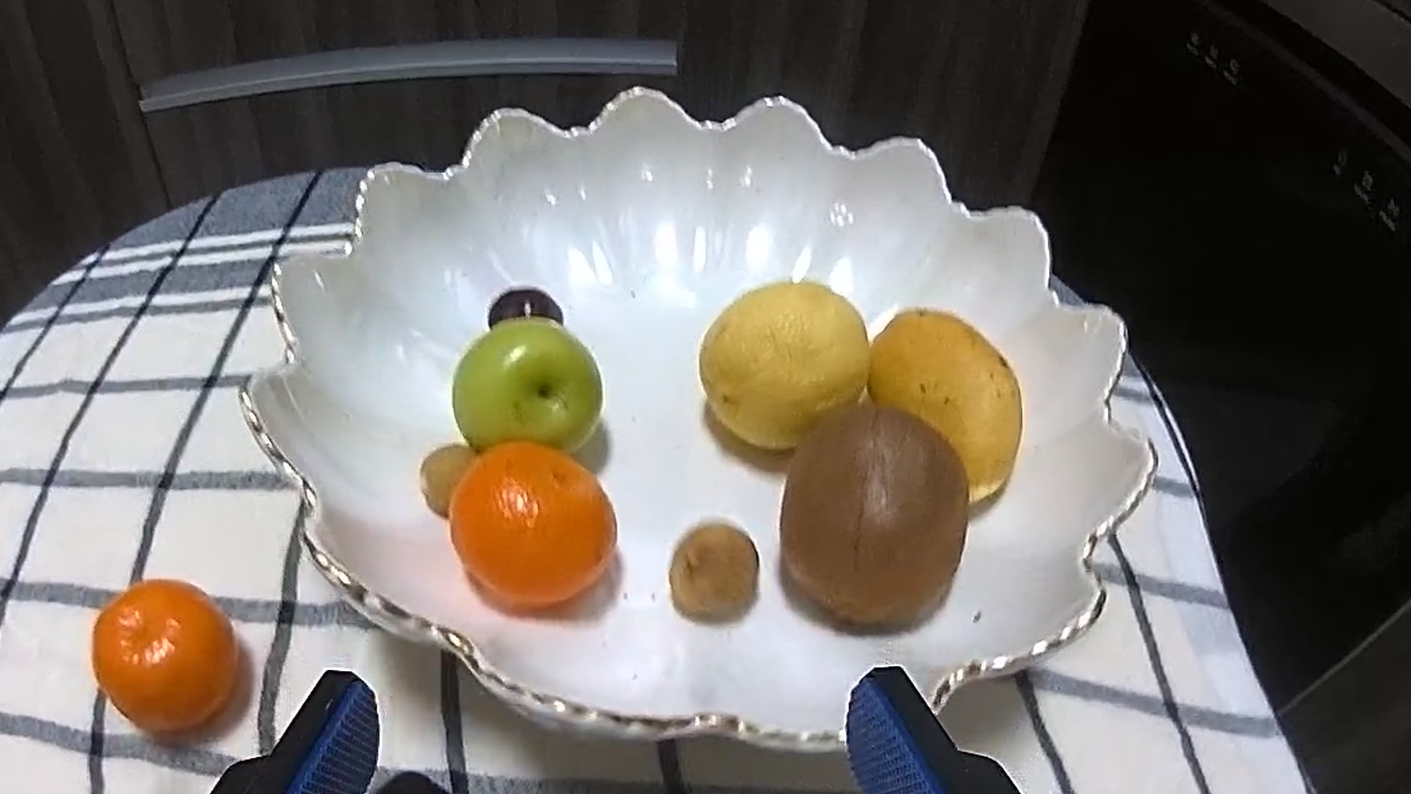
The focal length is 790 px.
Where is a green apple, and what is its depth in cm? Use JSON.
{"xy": [527, 390], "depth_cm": 24.0}
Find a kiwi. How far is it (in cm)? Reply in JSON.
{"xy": [872, 512], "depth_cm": 20.5}
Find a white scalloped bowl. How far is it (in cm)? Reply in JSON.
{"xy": [665, 228], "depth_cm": 33.4}
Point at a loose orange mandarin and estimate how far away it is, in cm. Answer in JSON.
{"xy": [166, 653], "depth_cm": 19.2}
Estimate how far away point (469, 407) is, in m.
0.240
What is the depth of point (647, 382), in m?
0.300
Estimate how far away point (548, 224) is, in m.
0.324
